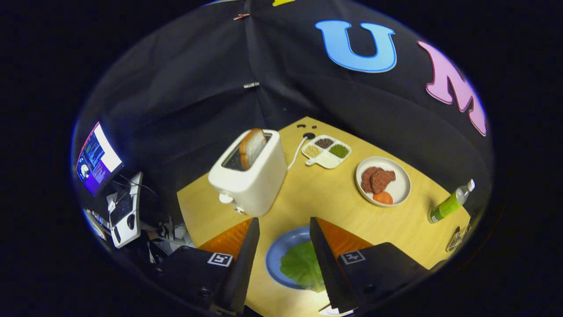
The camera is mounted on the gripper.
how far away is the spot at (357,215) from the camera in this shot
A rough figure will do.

34cm

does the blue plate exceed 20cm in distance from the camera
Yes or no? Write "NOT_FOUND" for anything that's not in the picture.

yes

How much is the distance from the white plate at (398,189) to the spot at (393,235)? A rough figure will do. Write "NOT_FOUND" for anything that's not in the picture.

17cm

